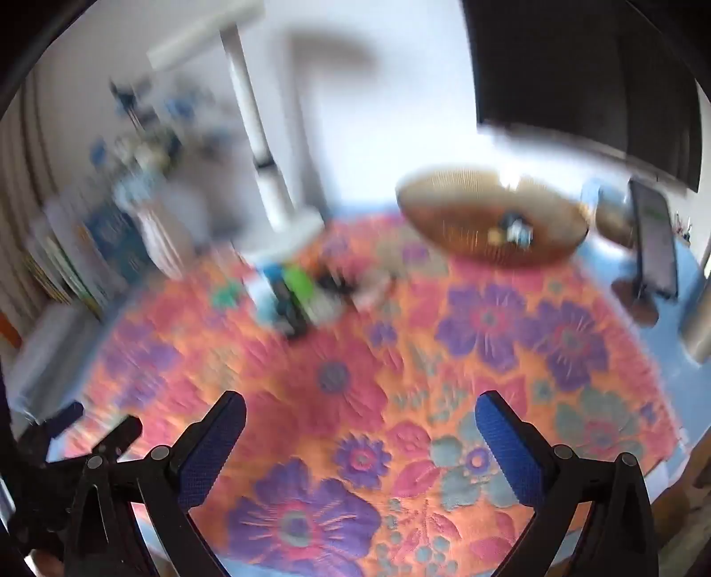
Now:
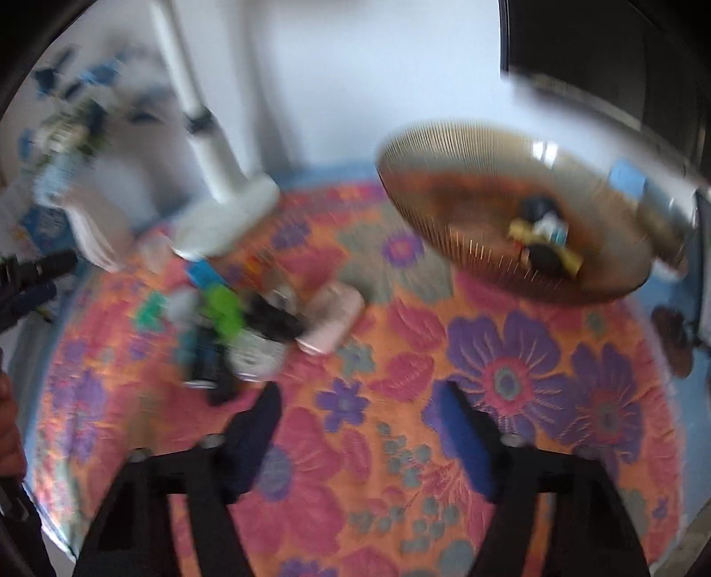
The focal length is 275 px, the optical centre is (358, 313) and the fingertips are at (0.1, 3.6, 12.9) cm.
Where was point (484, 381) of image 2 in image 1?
[472, 319]
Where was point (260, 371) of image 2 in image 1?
[325, 321]
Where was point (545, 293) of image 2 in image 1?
[515, 267]
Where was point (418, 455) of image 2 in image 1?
[434, 358]
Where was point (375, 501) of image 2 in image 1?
[408, 388]
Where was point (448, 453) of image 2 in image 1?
[454, 357]
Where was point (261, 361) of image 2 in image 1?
[326, 314]
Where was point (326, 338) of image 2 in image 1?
[370, 298]
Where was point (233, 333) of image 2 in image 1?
[305, 298]
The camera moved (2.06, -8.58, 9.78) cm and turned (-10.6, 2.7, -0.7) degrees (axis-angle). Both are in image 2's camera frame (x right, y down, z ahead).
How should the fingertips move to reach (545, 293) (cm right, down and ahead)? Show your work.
Match in image 1: (515, 267)
Lens distortion: too large to triangulate
Depth ~ 13.8 cm
Right of the camera ~ 11.4 cm
Down from the camera ~ -1.2 cm
Offset = (right, down, depth) - fingertips = (11.4, -1.2, 13.8) - (0.1, 3.6, 12.9) = (11.3, -4.8, 0.9) cm
If I closed now, would that point be between the fingertips? no
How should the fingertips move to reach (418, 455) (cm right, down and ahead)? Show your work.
Match in image 1: (434, 358)
Lens distortion: too large to triangulate
Depth ~ 14.2 cm
Right of the camera ~ 3.5 cm
Down from the camera ~ 8.2 cm
Offset = (right, down, depth) - fingertips = (3.5, 8.2, 14.2) - (0.1, 3.6, 12.9) = (3.4, 4.6, 1.3) cm
If I closed now, would that point be between the fingertips? no
